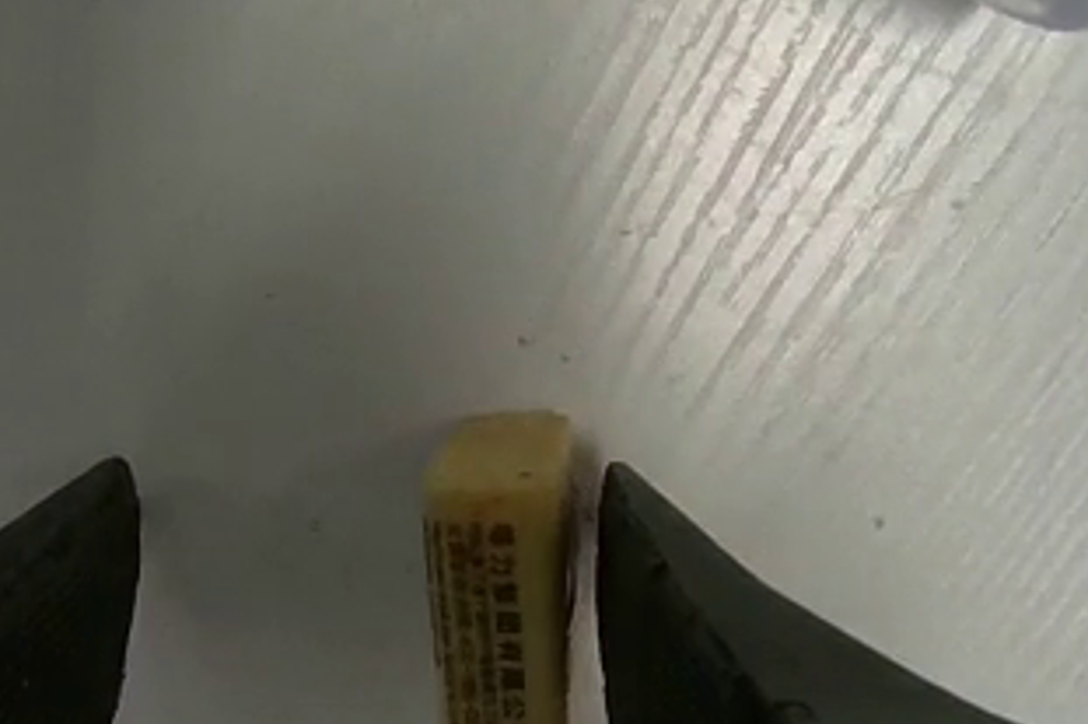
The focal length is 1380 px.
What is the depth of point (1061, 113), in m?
0.14
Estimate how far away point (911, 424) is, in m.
0.15
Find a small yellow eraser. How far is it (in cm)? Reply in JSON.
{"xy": [502, 477], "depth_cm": 13.1}
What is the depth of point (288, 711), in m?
0.16
